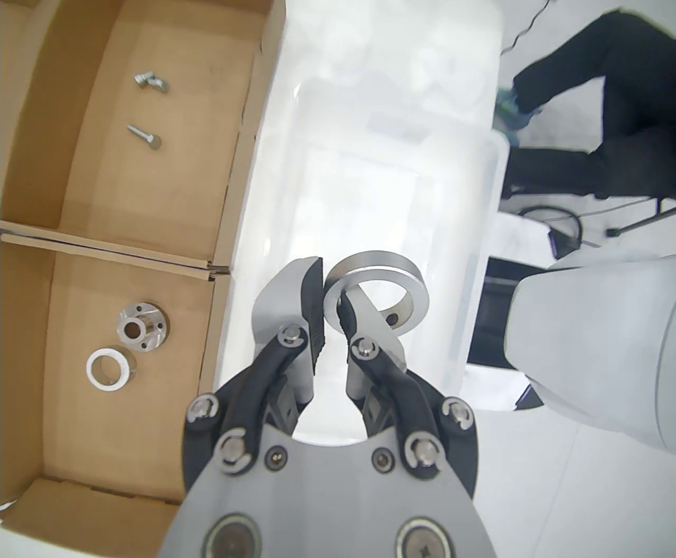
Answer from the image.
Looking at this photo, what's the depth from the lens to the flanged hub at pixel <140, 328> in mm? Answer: 276
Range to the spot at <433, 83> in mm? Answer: 314
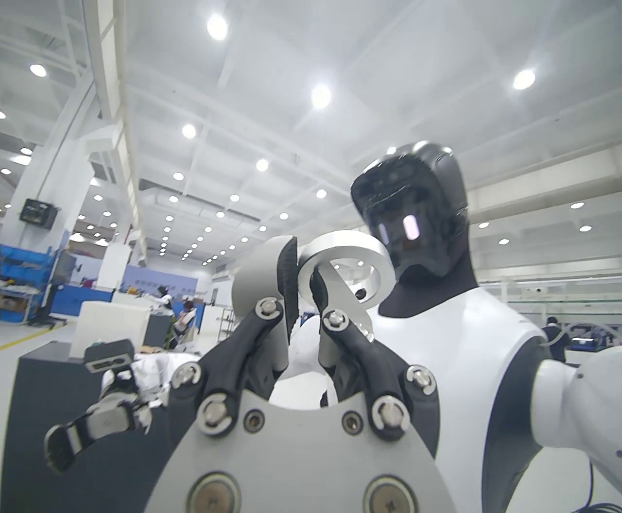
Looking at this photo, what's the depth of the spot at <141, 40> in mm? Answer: 3777
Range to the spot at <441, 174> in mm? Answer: 329
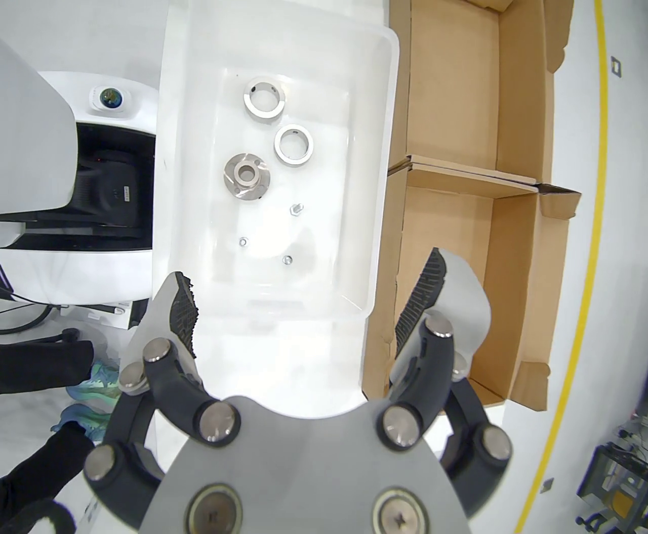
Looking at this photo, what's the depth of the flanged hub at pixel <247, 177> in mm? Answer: 292
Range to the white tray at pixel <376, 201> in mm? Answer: 246
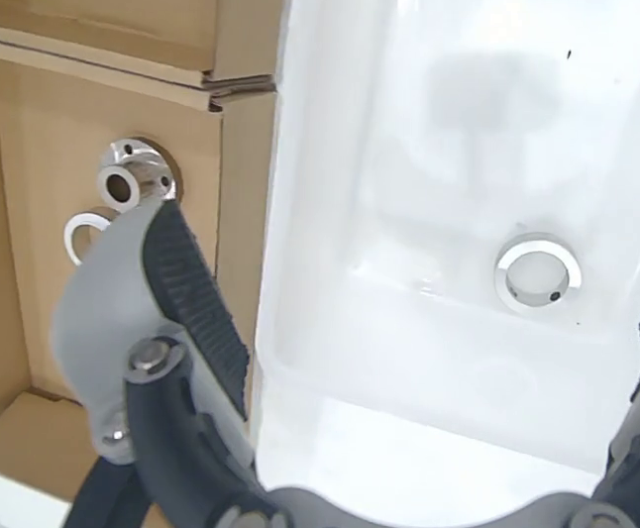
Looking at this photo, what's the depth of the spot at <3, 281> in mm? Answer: 414
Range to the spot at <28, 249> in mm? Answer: 402
